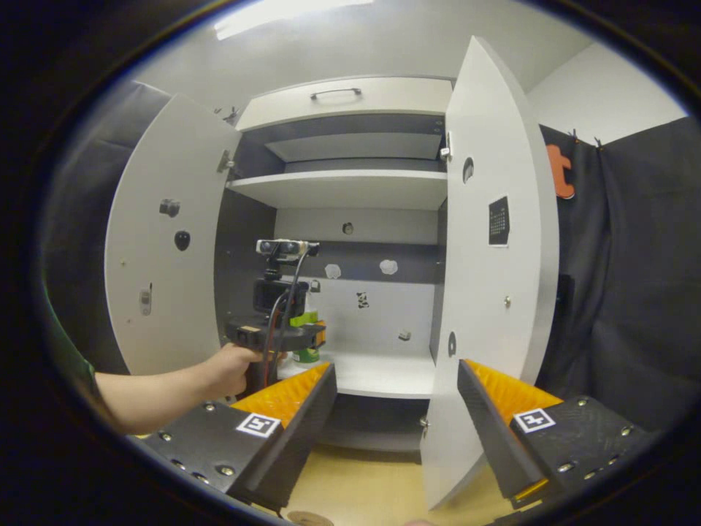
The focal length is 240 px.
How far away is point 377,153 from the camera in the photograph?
60.1 centimetres

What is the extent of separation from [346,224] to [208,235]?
0.373 metres

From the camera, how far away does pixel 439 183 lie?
39.0 centimetres

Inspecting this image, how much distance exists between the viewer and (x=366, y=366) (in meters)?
0.531

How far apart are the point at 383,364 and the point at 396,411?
0.779ft

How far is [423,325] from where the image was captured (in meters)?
0.615

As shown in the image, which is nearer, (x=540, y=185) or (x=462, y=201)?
(x=540, y=185)

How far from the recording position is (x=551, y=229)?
9.6 centimetres

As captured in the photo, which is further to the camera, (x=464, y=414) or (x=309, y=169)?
(x=309, y=169)

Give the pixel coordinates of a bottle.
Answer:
(307, 356)

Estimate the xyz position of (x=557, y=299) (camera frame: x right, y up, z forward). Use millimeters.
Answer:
(749, -154, 598)

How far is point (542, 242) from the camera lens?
9.8 cm

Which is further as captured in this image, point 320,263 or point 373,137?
point 320,263

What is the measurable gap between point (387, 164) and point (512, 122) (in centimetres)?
56.4

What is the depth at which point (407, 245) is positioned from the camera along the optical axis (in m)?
0.619

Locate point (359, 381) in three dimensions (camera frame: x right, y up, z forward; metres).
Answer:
(0.009, -0.295, 0.455)

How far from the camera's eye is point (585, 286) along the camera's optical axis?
559 mm

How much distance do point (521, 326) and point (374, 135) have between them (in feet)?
1.820

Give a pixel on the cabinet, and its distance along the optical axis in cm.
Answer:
[356,186], 46.4 cm
